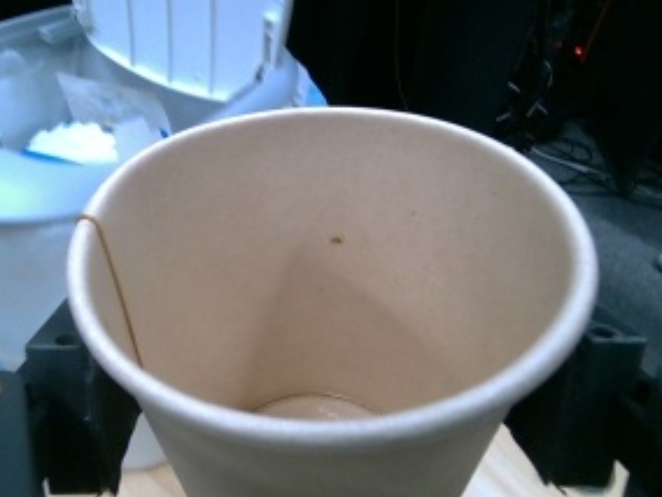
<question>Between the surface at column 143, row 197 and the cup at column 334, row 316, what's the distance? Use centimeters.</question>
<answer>around 7.2 cm</answer>
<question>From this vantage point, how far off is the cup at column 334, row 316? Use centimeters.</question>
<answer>around 14.2 cm</answer>
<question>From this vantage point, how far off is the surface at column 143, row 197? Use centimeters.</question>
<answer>around 8.5 cm</answer>
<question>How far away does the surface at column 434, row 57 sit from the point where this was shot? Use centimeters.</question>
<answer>around 166.3 cm</answer>
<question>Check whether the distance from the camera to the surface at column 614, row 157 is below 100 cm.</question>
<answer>no</answer>
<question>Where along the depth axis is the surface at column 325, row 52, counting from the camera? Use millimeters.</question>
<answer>around 1416 mm</answer>
